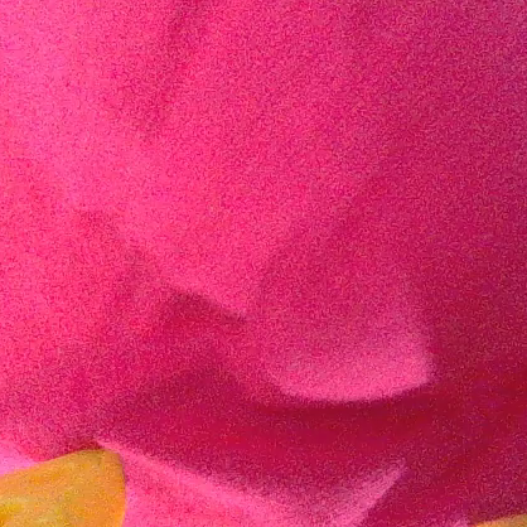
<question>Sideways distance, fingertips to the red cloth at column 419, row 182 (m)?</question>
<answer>0.018 m right.</answer>
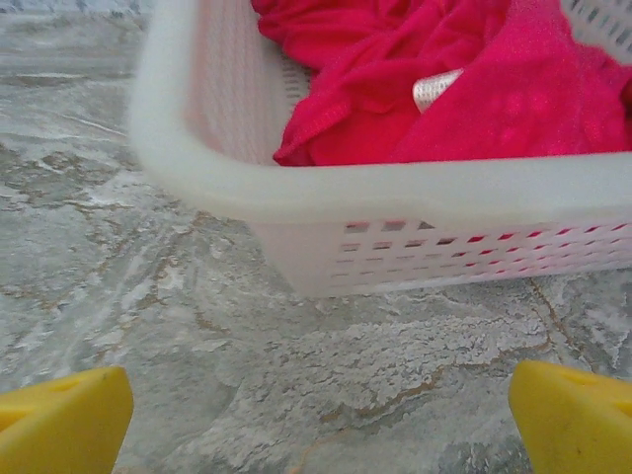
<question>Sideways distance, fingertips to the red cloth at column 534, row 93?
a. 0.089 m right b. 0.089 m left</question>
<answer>a.</answer>
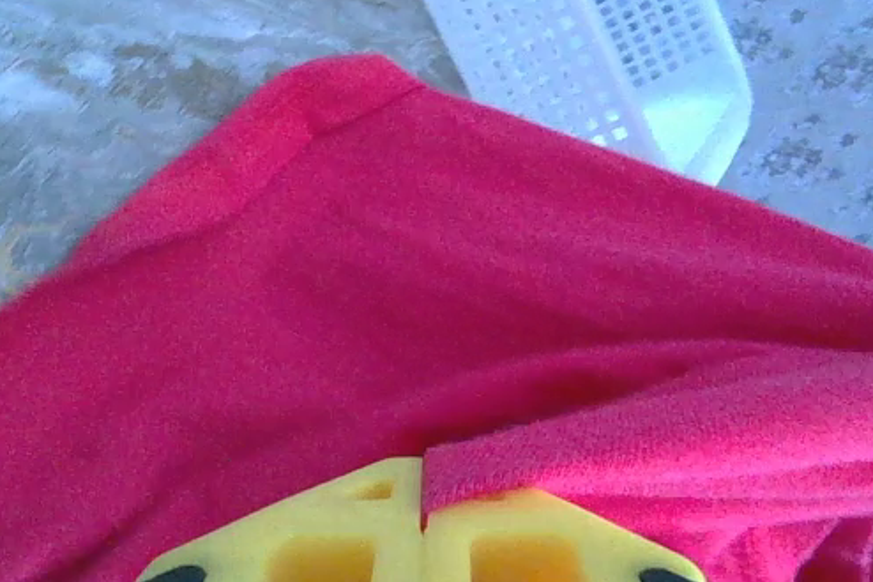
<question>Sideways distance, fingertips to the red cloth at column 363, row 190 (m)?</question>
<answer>0.019 m left.</answer>
